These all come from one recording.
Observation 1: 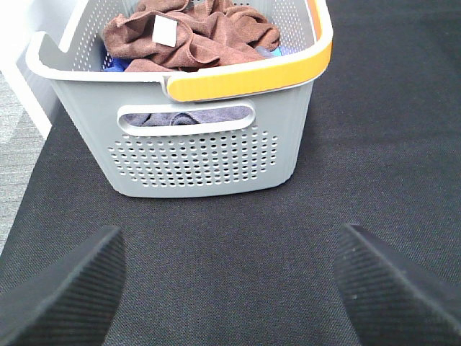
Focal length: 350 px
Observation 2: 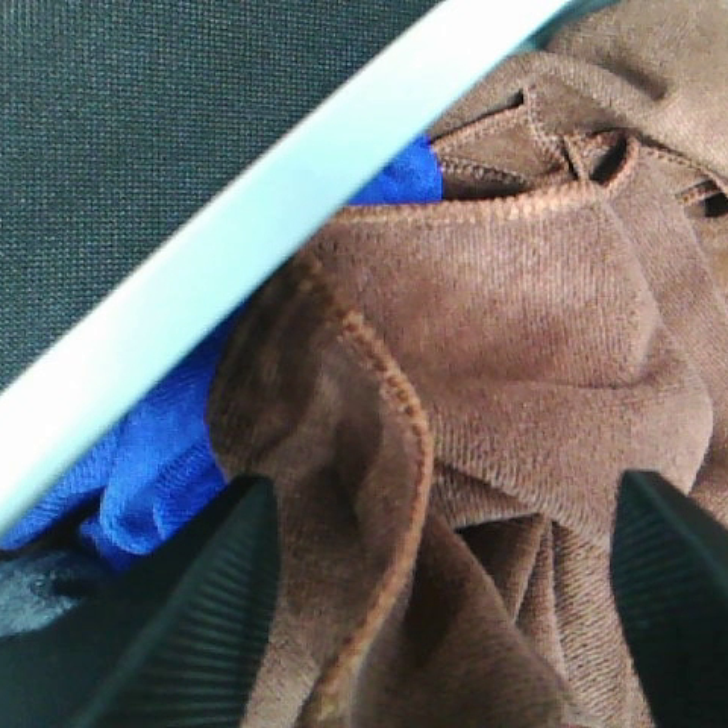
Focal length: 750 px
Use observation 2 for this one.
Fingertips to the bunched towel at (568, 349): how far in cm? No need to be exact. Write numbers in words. seven centimetres
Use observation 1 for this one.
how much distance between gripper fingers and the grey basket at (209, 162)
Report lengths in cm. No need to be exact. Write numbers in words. twenty-five centimetres
